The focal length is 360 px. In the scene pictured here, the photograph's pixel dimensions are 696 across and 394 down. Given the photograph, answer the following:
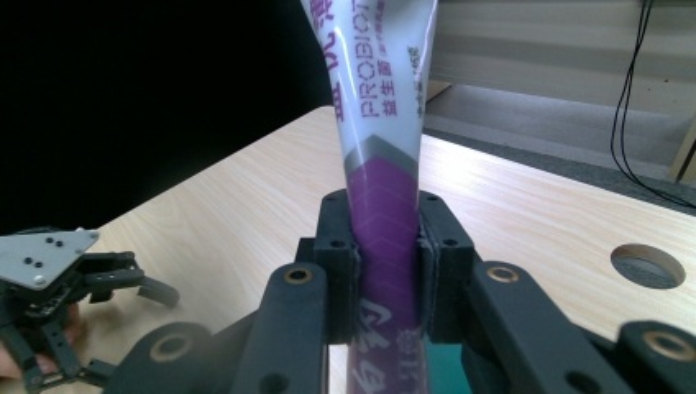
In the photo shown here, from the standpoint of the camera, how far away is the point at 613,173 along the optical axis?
1.415 m

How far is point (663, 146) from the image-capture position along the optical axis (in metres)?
1.284

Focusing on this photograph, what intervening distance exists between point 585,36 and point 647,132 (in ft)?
1.422

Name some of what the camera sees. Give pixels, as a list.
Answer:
- mug (440, 368)

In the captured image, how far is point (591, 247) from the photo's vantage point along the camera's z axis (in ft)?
1.083

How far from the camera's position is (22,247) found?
268 millimetres

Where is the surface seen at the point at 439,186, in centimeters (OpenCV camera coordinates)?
(11.4, -1.3, 44.5)

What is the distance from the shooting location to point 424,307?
0.274ft

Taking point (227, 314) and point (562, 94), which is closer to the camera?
point (227, 314)

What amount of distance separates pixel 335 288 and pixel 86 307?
447mm

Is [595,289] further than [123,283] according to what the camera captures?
No

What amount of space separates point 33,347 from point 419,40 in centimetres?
36.7

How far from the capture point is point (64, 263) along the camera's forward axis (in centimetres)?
27.5

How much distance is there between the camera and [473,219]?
38.8 cm

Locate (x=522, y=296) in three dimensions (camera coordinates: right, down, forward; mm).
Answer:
(32, 18, 64)

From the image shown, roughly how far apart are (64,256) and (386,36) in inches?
12.43

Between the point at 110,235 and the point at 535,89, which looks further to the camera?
the point at 535,89

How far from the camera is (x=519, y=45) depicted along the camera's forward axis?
4.499ft
